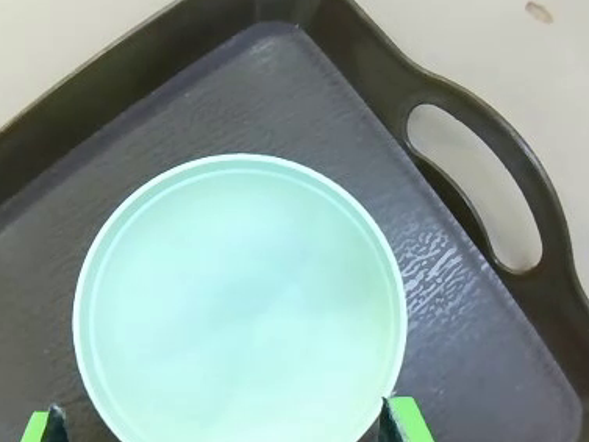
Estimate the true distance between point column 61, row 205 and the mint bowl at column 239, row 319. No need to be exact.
12cm.
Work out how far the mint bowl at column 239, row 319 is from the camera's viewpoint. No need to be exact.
19cm.
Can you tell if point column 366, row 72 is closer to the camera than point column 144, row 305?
No.
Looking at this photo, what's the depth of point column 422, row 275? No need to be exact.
24cm.
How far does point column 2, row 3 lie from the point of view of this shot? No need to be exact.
28cm.
